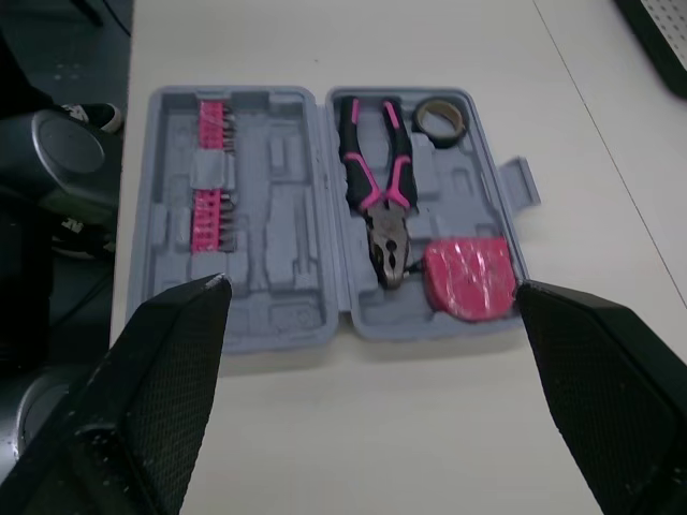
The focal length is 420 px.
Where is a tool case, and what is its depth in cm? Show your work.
Position in the image: (298, 268)
Edges: (136, 219), (512, 219)
Size in pixels = 512 - 136 = 376 px
Physical size ≈ 24.6 cm
Depth = focal length * physical size / size in pixels = 420 * 24.6 / 376 = 27.5 cm
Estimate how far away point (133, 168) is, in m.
0.30
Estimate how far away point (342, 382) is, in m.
0.25
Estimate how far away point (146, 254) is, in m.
0.26
